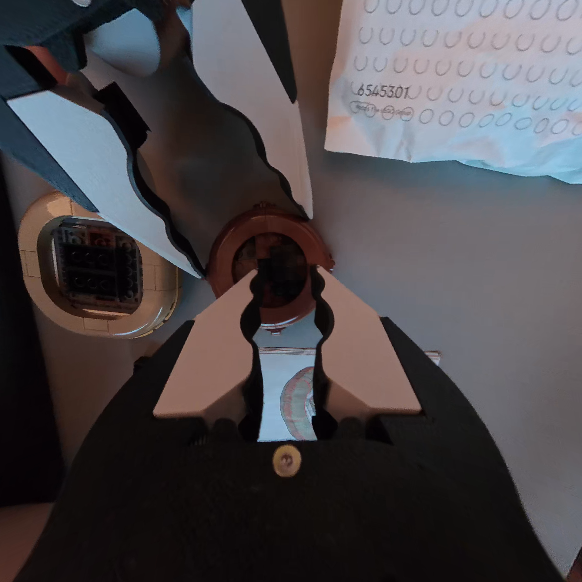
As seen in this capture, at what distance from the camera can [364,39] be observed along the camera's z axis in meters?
0.108

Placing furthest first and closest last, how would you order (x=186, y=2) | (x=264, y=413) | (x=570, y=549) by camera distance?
(x=570, y=549) > (x=264, y=413) > (x=186, y=2)

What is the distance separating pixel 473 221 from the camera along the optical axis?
0.549ft

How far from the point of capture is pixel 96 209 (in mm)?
106

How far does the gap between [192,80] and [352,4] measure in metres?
0.099

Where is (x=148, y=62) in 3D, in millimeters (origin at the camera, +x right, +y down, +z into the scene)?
(-59, -95, 101)

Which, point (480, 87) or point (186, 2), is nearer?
point (186, 2)

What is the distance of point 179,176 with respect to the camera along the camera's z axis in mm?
164

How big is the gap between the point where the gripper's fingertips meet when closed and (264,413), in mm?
131

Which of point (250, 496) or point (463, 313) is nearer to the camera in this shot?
point (250, 496)

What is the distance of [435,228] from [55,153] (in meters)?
0.202

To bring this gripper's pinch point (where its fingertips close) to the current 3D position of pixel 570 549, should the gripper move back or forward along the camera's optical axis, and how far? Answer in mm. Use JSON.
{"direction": "forward", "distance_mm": 86}

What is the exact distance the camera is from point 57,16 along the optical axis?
2.63 inches

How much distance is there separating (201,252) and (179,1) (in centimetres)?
12.0

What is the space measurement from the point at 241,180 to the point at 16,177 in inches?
6.01

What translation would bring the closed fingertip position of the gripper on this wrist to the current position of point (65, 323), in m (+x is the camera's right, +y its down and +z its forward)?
(-0.147, 0.035, 0.008)

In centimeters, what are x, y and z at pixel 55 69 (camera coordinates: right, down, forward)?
(-8.6, -8.0, 8.9)

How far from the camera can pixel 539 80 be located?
0.103m

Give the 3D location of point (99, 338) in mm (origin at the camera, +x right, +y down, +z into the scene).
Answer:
(-152, 38, 194)

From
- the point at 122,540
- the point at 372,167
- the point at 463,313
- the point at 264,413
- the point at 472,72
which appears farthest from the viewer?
the point at 264,413

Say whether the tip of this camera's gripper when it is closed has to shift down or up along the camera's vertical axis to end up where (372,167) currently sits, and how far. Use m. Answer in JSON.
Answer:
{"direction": "up", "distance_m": 0.068}

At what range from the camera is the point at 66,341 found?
0.195 metres

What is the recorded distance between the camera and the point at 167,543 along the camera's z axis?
0.132ft

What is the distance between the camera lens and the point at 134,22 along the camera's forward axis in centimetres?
8.7

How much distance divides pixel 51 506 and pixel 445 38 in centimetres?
42.6

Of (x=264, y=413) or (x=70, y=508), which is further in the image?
(x=264, y=413)

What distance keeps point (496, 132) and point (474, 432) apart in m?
0.140
